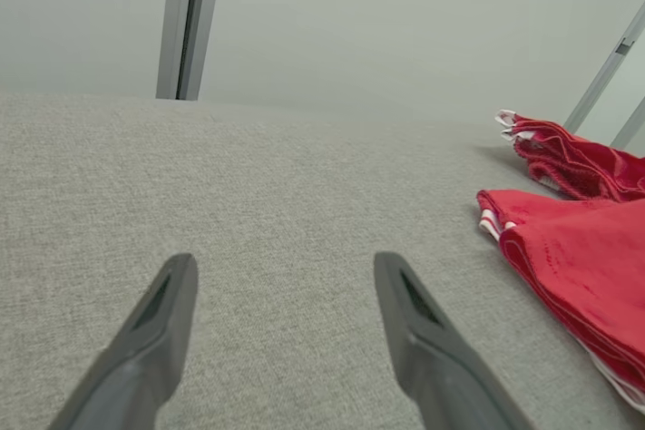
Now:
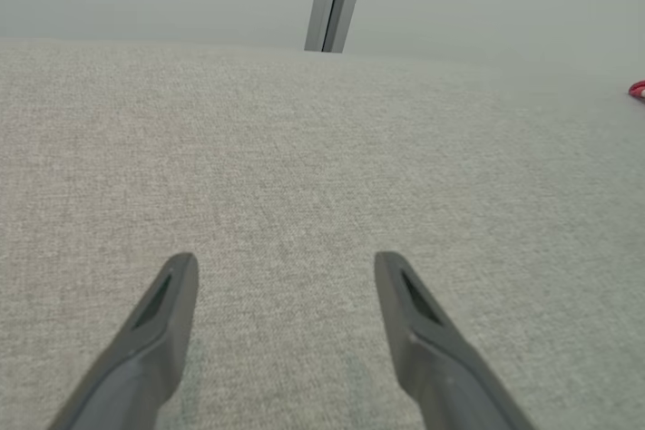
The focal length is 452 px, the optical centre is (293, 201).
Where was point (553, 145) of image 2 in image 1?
[346, 200]
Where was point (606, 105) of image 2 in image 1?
[418, 152]
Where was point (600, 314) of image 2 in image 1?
[334, 399]
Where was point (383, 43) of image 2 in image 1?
[239, 85]
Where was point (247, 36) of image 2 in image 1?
[88, 76]
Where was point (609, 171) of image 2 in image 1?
[395, 225]
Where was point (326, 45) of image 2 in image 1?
[179, 86]
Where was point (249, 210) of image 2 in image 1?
out of view
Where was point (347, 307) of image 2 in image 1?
out of view
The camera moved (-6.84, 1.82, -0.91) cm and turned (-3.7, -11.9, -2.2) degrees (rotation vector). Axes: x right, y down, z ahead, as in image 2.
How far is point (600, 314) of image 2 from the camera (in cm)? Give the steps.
Same point in image 1: (334, 399)
Lens distortion: small
Without the rotation = (334, 399) rotated by (3.7, 11.9, 2.2) degrees = (422, 375)
Shift in x = 422 − 600 = -178 px
Pixels from centre = 422 − 293 = 129 px
Depth = (focal length × move right − pixels from centre × move ahead) ÷ shift = (452 × (-6.84) − 129 × (-0.91)) ÷ (-178) = (-3091.68 − (-117.39)) ÷ (-178) = -2974.29 ÷ (-178) = 16.7 cm
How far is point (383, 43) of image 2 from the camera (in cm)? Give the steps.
Same point in image 1: (239, 85)
Lens distortion: small
Without the rotation = (239, 85) rotated by (3.7, 11.9, 2.2) degrees = (338, 53)
Shift in x = 338 − 383 = -45 px
Pixels from centre = 338 − 293 = 45 px
Depth = (focal length × move right − pixels from centre × move ahead) ÷ shift = (452 × (-6.84) − 45 × (-0.91)) ÷ (-45) = (-3091.68 − (-40.95)) ÷ (-45) = -3050.73 ÷ (-45) = 67.8 cm
